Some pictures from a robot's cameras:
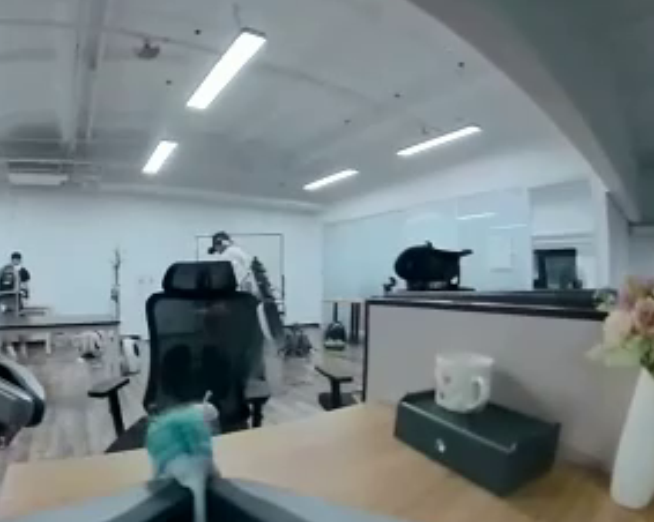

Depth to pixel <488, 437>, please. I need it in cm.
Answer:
47.9
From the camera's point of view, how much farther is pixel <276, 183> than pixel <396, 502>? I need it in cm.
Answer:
564.3
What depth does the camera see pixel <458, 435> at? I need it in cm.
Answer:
50.9
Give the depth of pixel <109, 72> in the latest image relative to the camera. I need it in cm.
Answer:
308.9
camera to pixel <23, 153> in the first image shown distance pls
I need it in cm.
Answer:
370.5
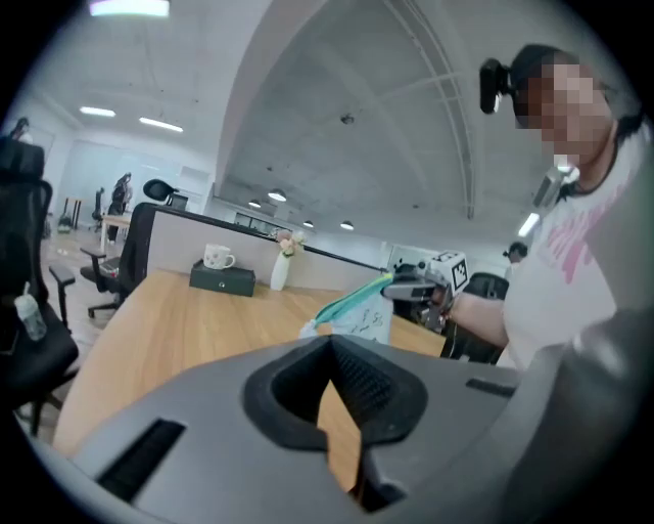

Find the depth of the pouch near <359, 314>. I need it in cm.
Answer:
24.5
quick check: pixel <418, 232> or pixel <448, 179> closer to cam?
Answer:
pixel <448, 179>
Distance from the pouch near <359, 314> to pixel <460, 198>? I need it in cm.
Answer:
479.3
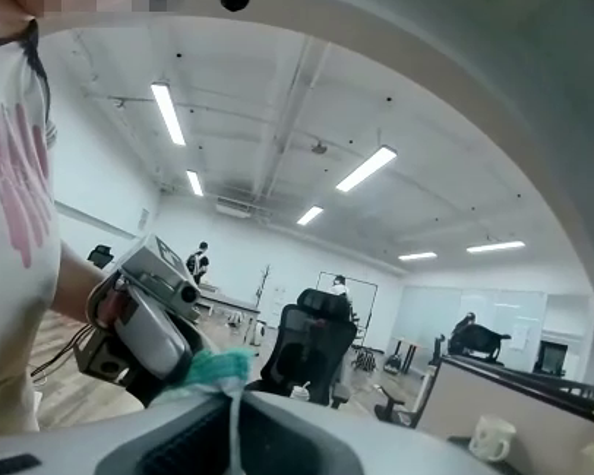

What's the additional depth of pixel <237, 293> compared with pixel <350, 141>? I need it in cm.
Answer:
143.0
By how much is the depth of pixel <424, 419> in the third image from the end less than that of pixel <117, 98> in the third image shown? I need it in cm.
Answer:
194.4
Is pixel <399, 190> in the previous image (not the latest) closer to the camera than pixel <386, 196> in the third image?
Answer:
Yes
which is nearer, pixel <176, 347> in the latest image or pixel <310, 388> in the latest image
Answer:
pixel <176, 347> in the latest image
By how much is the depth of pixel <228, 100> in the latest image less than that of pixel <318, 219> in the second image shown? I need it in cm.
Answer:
379.6
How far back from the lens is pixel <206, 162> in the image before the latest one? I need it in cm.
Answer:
326.3
